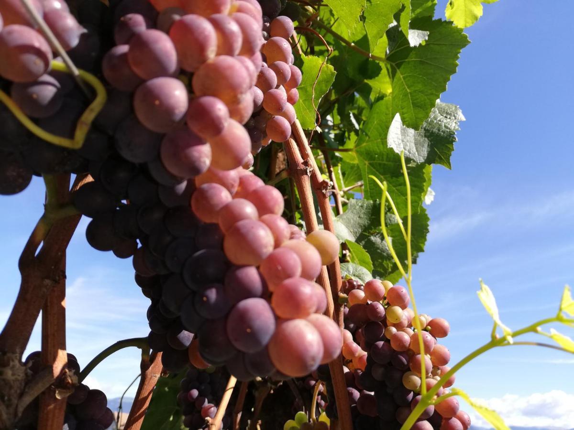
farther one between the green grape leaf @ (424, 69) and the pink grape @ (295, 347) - the green grape leaf
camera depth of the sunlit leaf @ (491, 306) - 25.6cm
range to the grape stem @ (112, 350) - 30.3cm
